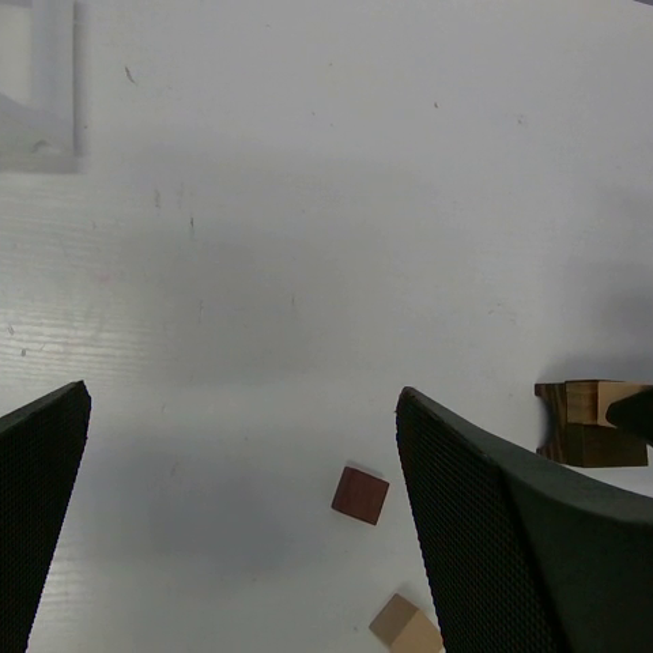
If the tan cube at (406, 627) tows the tower behind it, which way is the pair heading in the image, right or left?
(a) right
(b) left
(b) left
If a laser dot intended for the tower fell on the reddish-brown cube at (358, 494), would the dot be off to the left or right of where it should be?
(a) left
(b) right
(a) left
Quick one, camera's view: which side of the reddish-brown cube at (358, 494) is closer to the gripper, right or left?
(a) left
(b) right
(a) left
